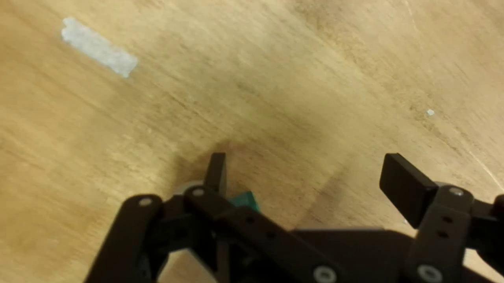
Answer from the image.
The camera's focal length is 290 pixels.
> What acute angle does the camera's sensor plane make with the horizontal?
13 deg
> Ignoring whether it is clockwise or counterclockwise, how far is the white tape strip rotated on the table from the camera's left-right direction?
33 deg
